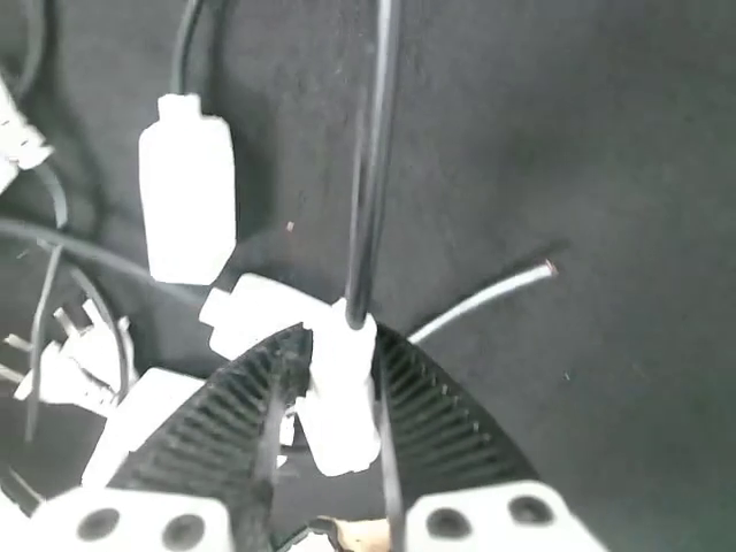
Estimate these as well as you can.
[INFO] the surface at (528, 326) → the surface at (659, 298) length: 0.048 metres
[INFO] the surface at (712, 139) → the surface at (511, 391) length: 0.120 metres
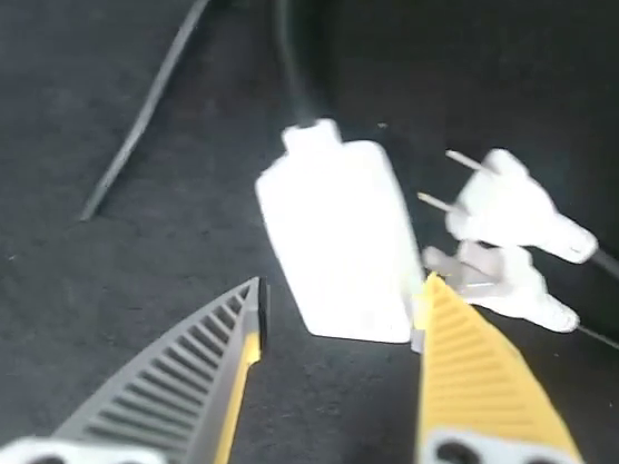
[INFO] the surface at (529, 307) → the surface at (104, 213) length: 0.120 metres
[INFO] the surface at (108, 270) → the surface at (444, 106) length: 0.104 metres
